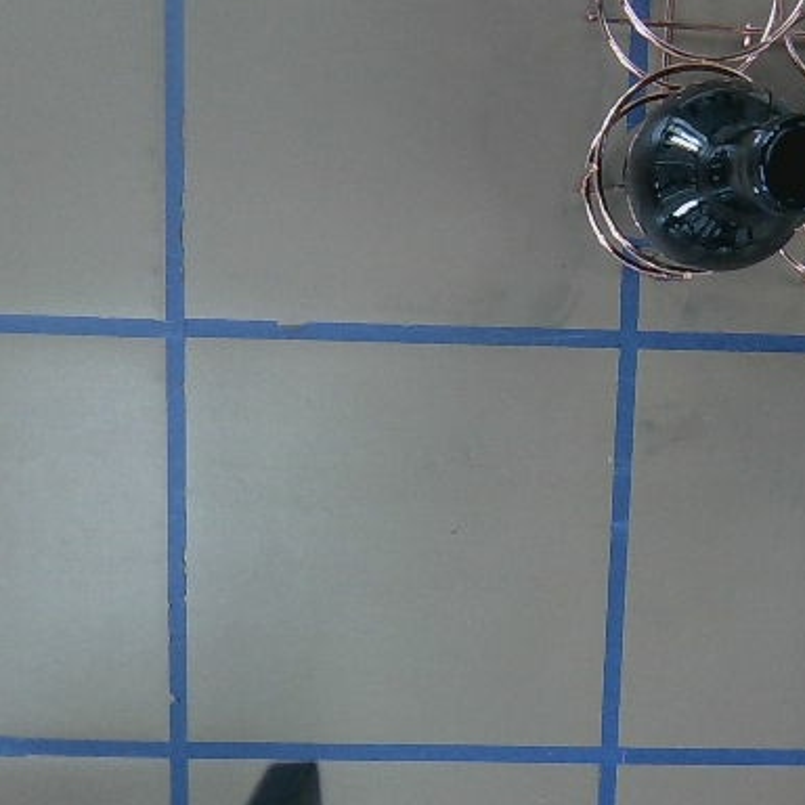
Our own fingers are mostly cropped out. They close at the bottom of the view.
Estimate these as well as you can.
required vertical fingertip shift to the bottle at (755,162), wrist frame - 4.7 inches up
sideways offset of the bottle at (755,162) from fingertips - 1.9 inches right
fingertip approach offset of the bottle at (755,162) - 4.9 inches
